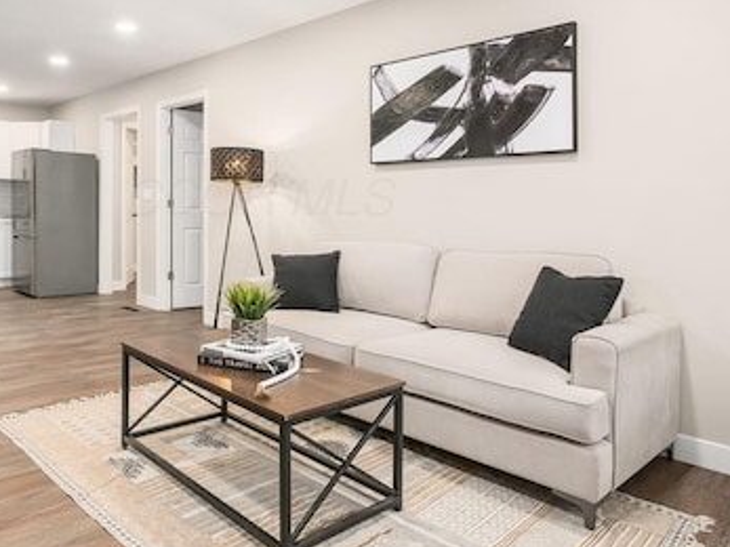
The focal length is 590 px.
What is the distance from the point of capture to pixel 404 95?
3668mm

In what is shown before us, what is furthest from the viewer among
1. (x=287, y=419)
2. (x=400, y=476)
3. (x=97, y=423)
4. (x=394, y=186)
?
(x=394, y=186)

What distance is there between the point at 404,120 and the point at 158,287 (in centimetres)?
341

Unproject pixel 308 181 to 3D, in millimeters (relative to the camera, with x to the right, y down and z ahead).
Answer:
(-443, -697, 4348)

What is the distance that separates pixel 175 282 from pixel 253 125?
81.1 inches

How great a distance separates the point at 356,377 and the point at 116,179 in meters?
5.51

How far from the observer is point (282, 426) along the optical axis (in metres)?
1.81

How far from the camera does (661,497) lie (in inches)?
103

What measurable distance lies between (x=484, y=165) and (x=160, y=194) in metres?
3.60

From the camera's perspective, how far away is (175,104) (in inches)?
214

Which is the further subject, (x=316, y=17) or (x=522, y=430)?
(x=316, y=17)

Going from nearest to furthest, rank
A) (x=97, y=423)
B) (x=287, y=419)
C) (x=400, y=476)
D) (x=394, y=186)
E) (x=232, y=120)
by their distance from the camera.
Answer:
(x=287, y=419) < (x=400, y=476) < (x=97, y=423) < (x=394, y=186) < (x=232, y=120)

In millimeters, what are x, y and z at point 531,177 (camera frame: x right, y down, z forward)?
(839, -525, 3261)

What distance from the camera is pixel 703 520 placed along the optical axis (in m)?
2.45

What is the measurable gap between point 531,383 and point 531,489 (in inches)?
19.0

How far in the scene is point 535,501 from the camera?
8.11ft

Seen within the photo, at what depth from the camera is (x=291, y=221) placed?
14.8ft

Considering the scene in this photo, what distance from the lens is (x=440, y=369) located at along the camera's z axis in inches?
100

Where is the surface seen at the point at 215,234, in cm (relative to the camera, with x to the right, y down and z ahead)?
(-137, -36, 519)

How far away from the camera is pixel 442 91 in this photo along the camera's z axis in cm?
350

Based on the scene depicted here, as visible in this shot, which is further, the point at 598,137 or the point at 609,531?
the point at 598,137

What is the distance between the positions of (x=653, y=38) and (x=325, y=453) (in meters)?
2.35
